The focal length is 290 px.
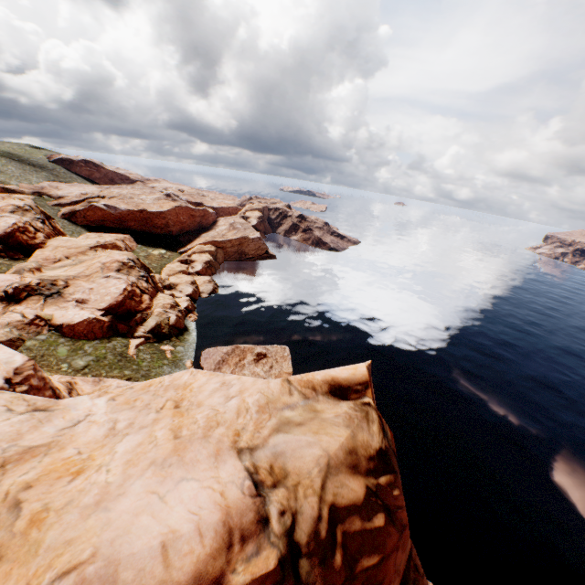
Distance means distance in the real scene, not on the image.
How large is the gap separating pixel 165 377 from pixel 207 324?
40.1 metres

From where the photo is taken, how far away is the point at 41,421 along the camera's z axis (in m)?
9.12

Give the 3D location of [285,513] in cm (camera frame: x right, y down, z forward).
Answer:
(-20, 633, 838)

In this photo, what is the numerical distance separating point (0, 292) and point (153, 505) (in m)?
44.8

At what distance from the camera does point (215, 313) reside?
181 ft

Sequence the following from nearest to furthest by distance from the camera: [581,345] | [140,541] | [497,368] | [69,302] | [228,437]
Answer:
[140,541]
[228,437]
[69,302]
[497,368]
[581,345]

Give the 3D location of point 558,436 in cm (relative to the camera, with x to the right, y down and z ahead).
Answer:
(3577, 1940, 3941)

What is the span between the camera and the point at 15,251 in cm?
4834

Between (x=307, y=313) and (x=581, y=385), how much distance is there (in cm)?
5018

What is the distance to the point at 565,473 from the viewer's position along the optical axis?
34.2 metres

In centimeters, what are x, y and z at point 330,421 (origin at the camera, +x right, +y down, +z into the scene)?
(150, 510, 1153)

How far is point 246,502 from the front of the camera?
26.6 feet

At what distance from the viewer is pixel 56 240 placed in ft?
177

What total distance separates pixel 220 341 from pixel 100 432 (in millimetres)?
38692

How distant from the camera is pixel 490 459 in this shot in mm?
34469

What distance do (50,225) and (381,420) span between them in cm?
6895

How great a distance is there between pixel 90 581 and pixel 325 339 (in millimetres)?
48077

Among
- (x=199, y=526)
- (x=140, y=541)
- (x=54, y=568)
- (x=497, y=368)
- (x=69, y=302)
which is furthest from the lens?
(x=497, y=368)

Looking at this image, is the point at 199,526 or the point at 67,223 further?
the point at 67,223

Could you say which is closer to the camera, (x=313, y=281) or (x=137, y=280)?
(x=137, y=280)

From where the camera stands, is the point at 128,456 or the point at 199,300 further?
the point at 199,300

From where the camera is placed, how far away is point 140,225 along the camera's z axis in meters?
78.2

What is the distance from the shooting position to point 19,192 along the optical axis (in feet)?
227
